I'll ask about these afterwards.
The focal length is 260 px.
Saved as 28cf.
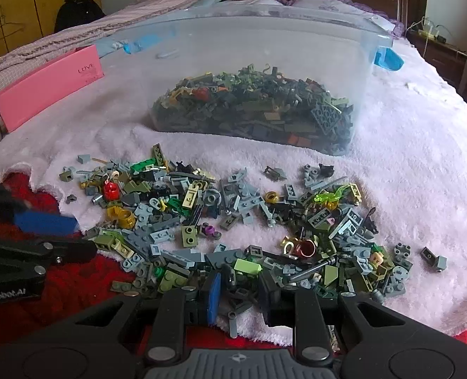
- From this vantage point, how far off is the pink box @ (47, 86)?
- 46.3 cm
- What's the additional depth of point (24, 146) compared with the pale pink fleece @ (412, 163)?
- 10.0 cm
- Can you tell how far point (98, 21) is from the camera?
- 92.9 cm
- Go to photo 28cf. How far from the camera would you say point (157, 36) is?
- 22.6 cm
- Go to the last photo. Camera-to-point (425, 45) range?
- 113.3 cm
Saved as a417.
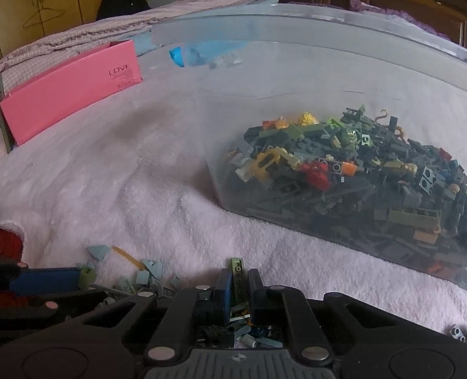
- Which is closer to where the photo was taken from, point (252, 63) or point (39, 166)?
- point (252, 63)
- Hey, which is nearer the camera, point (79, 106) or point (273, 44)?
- point (273, 44)
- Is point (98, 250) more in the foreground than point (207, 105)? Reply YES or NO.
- NO
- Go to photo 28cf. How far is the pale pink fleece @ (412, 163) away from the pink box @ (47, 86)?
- 70.9 cm
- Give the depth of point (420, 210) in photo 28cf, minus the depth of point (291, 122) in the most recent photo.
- 7.3 cm
